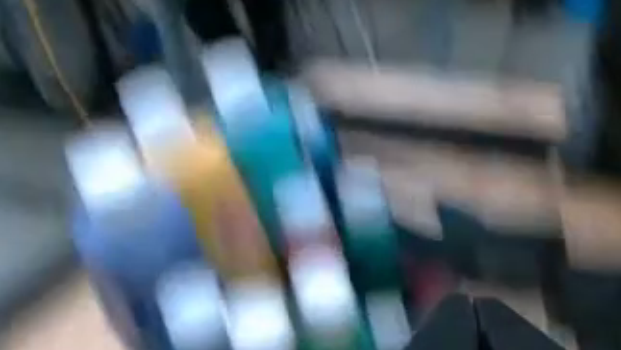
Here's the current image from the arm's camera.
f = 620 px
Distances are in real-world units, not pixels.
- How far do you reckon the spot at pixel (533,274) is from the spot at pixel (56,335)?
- Approx. 13.6 in.
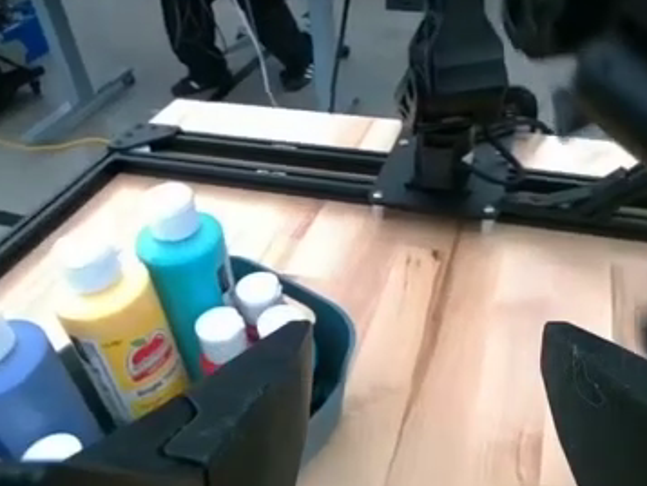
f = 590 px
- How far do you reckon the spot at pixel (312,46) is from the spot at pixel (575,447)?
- Approx. 96.1 in.
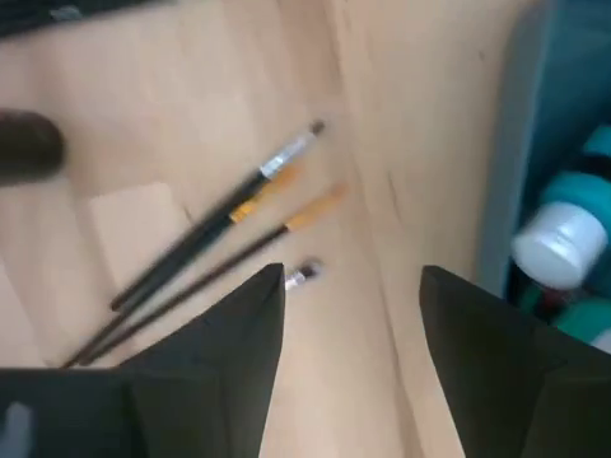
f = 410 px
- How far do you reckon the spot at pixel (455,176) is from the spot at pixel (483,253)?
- Approx. 1.6 in.
